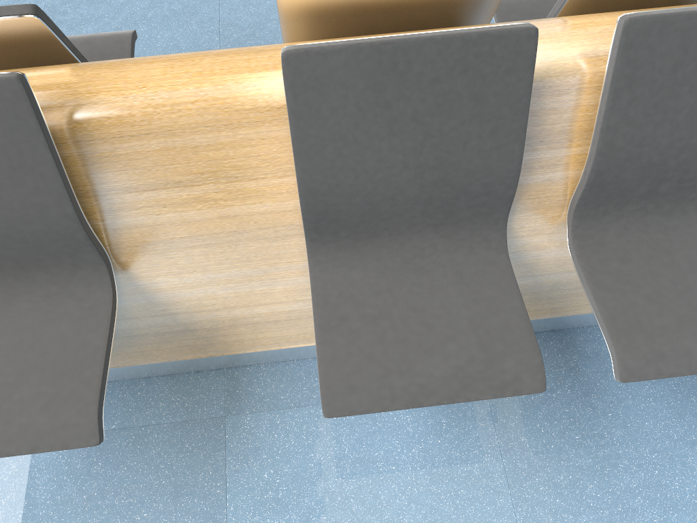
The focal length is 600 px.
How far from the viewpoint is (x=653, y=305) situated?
139cm

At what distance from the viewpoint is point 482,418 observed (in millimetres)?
1669

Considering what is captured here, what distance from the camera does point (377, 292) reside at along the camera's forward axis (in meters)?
1.44

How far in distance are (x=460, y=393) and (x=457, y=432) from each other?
1.30 ft

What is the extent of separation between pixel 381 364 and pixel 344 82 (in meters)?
0.60

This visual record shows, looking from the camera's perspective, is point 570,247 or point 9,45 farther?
point 570,247

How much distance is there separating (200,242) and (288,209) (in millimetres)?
233

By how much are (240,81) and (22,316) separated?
77 cm

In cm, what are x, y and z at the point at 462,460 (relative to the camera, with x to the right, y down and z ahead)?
(31, 53, 162)

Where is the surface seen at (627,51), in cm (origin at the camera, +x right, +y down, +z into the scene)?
(54, -41, 118)

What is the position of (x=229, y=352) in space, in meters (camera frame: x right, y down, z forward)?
(-0.34, 0.26, 1.72)

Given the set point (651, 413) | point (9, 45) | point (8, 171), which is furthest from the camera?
point (651, 413)

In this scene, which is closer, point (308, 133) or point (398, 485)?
point (308, 133)

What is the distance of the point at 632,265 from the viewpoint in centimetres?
146

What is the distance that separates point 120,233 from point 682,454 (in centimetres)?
155

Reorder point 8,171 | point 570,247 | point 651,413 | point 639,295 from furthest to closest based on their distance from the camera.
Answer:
1. point 651,413
2. point 570,247
3. point 639,295
4. point 8,171

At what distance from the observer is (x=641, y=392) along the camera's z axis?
66.7 inches

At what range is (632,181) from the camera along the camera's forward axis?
1.39m

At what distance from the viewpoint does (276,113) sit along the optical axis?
1260mm

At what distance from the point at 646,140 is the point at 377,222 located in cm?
61

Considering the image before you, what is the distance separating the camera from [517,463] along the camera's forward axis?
161 centimetres

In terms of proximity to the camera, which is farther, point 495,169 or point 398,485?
point 398,485

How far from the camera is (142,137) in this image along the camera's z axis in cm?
126
